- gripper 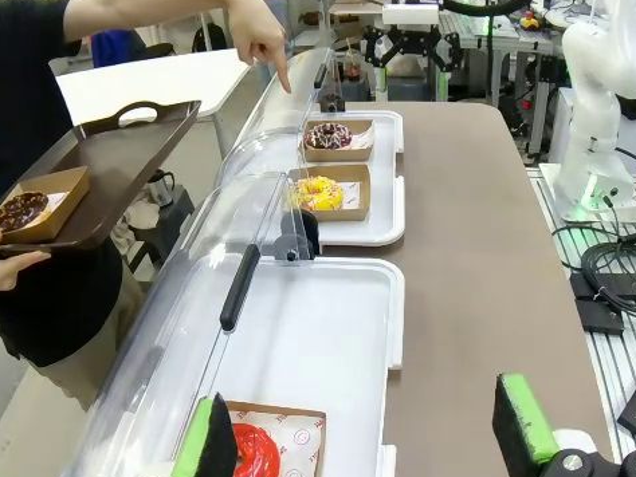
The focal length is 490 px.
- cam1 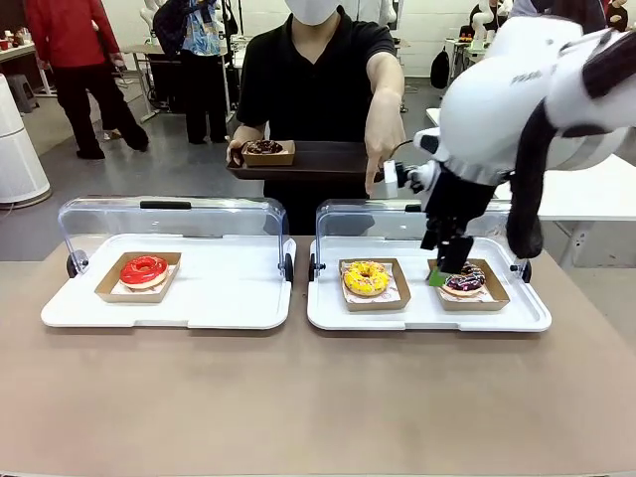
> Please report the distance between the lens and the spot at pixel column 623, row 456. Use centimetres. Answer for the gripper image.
55.1 centimeters.
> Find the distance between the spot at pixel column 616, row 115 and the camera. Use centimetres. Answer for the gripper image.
86.1 centimeters.
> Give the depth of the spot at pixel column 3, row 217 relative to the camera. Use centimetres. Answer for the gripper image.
51.0 centimeters.
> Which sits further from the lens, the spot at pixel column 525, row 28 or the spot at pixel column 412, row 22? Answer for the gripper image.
The spot at pixel column 525, row 28.
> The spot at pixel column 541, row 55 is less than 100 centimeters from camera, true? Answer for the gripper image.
No.
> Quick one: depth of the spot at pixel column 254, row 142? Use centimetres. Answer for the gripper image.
64.9 centimeters.
